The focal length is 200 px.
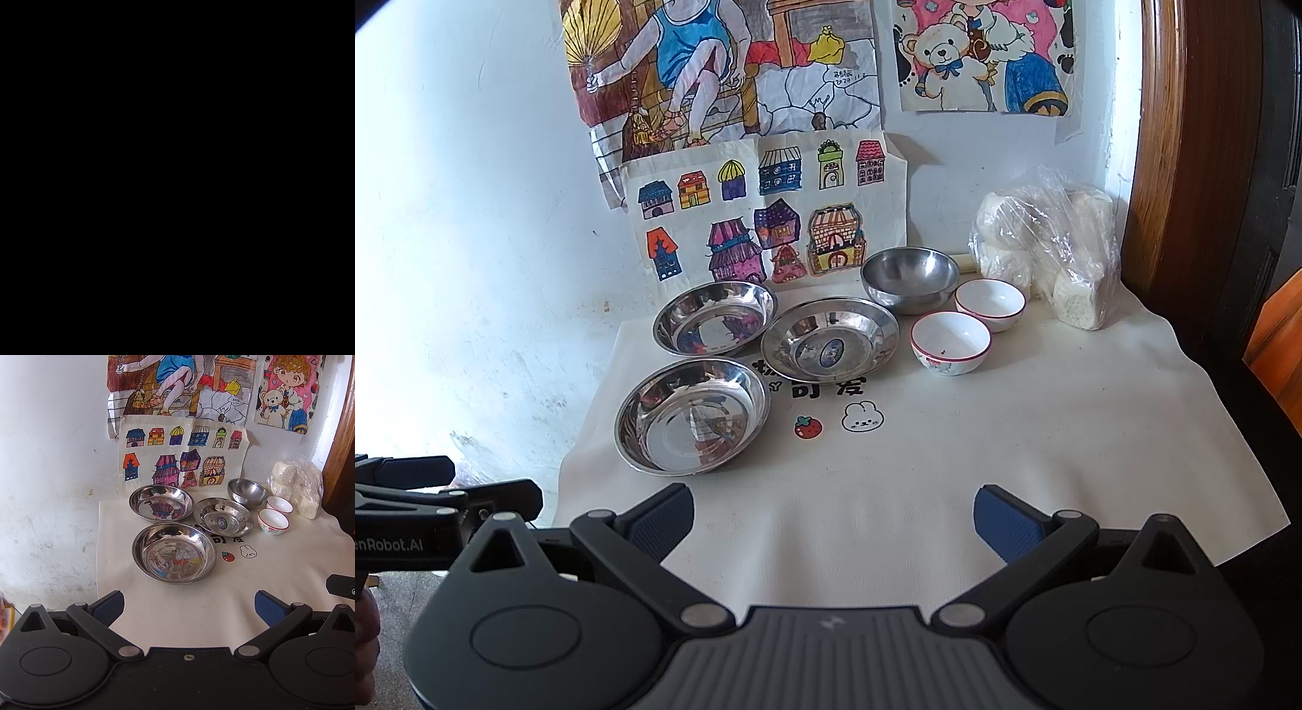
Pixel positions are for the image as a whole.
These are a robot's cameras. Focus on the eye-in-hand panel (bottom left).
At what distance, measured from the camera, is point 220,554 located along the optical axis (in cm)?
42.5

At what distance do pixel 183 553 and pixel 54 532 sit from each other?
1.411 feet

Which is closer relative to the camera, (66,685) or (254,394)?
(66,685)

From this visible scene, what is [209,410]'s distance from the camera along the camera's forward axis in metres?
0.45

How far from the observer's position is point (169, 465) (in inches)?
21.13

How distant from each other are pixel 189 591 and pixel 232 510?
27.8cm

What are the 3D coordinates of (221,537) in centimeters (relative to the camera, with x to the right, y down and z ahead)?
(10.3, 1.2, 46.6)

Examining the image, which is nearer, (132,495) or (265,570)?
(265,570)

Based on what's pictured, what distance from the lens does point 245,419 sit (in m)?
0.49

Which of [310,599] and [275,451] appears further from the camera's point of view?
[275,451]

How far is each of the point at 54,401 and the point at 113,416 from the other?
0.505ft

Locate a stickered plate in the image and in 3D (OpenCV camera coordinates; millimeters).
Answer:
(222,519), at (116, -34, 518)

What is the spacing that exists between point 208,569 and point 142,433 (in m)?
0.35

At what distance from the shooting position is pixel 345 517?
25.63 inches

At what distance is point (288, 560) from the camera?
42.4cm

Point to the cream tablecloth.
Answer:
[282,573]

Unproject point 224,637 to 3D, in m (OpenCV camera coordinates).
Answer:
(0.074, 0.167, 0.289)

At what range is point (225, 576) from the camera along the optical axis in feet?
1.25

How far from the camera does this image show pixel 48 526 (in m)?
0.54
